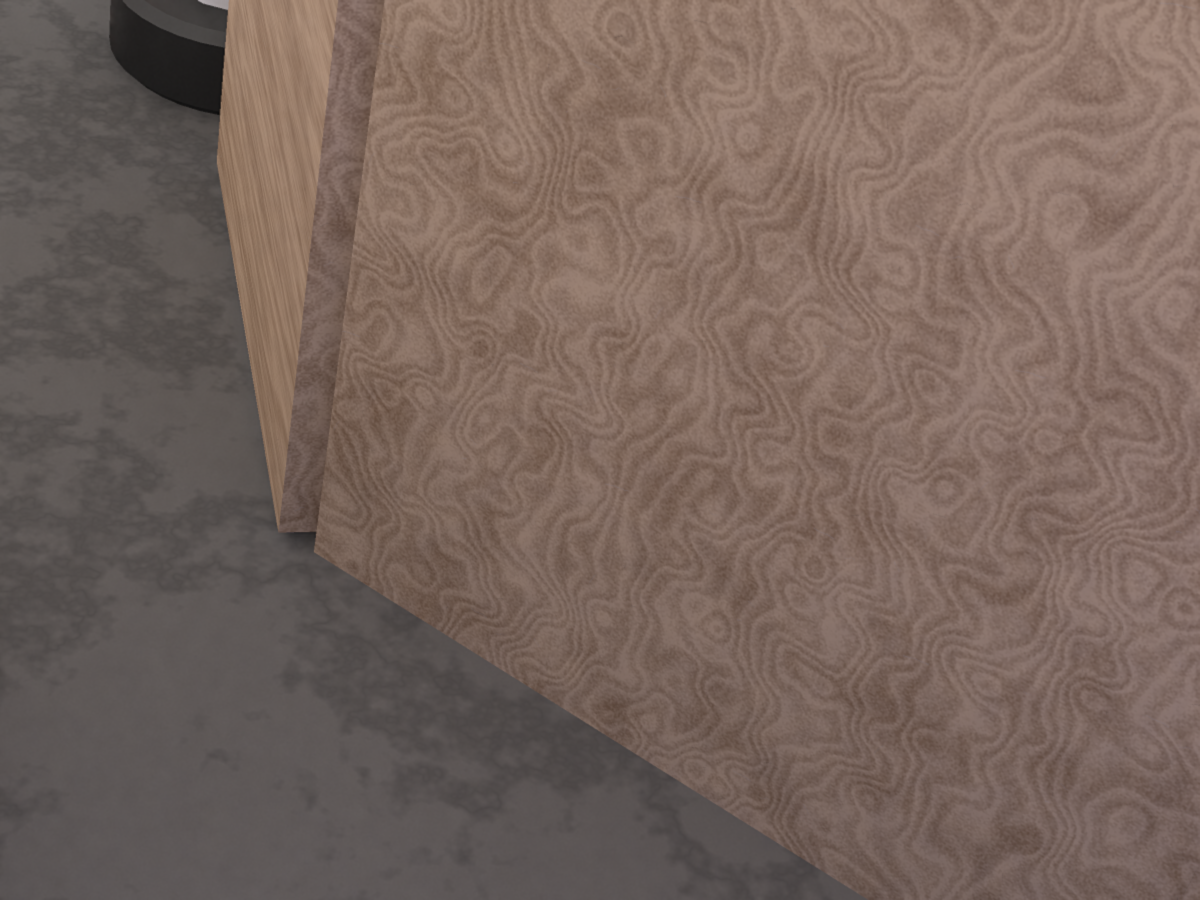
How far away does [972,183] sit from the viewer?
41.2cm

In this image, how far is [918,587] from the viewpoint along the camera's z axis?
1.536ft

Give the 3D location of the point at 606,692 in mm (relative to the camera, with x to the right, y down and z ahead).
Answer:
(2, 65, 545)

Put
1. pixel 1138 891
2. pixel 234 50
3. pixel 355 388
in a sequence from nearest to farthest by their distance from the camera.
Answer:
pixel 1138 891 → pixel 355 388 → pixel 234 50

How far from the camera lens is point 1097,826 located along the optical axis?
1.546 ft

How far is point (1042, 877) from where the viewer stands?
19.22 inches

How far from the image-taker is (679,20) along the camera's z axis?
0.433m

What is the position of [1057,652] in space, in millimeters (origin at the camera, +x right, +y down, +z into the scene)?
(103, 45, 455)

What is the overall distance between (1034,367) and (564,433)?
0.433 feet

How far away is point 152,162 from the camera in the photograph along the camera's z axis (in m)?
0.727

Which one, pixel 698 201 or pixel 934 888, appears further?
pixel 934 888

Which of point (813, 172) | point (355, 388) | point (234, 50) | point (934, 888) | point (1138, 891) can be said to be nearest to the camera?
point (813, 172)

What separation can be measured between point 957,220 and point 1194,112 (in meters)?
0.056

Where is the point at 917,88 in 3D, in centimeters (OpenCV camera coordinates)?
(6.4, -7.3, 40.9)

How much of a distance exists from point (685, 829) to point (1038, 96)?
0.226 metres

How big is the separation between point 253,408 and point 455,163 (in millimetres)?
171

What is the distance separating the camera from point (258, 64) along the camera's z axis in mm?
618

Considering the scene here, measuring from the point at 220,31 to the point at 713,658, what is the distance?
34.6 cm

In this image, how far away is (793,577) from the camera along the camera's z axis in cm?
48.8

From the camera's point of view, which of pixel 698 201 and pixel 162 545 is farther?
pixel 162 545

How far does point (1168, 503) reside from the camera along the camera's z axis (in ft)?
1.381

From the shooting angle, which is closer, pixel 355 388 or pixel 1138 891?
pixel 1138 891
